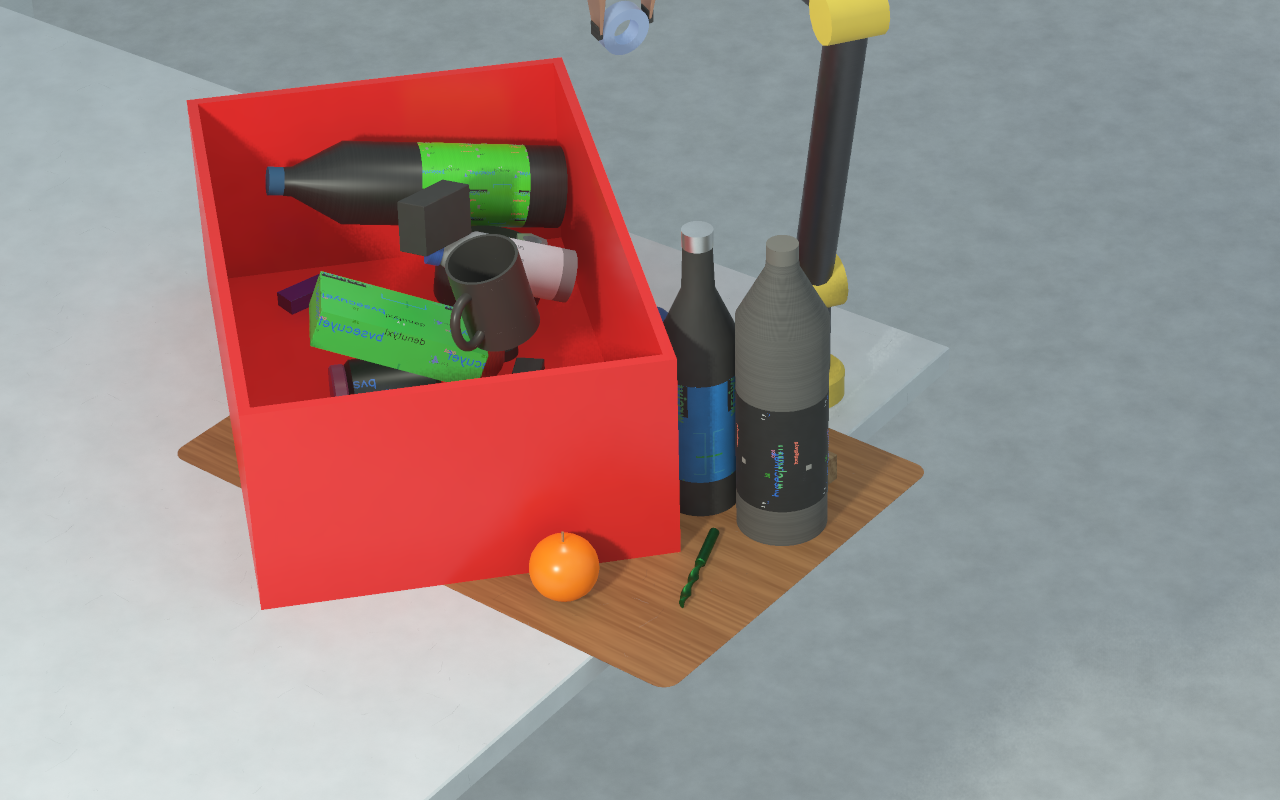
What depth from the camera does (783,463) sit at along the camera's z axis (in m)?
2.952

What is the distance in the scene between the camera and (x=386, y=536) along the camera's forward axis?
2.924 meters

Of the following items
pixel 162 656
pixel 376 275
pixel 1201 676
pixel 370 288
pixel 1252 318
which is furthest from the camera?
pixel 1252 318

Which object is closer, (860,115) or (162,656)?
(162,656)

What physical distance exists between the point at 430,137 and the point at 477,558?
604 mm

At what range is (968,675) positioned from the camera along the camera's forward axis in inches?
165.19

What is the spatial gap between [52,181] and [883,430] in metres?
1.509

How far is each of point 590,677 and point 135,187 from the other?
40.03 inches

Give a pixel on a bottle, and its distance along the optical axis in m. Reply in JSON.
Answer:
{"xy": [414, 167], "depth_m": 3.284}

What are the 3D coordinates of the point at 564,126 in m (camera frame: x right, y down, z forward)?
(-0.080, -0.289, 3.336)

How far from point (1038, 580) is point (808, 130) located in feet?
4.276

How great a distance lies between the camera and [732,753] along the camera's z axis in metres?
4.076

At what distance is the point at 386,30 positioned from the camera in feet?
18.914

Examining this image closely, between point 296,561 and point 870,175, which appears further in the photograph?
point 870,175

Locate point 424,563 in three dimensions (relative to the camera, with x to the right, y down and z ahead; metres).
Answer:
(-0.202, 0.153, 2.950)

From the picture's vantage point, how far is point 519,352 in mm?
3289

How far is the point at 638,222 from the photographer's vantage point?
5.182 metres

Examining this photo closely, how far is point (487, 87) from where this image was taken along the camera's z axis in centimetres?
335.7
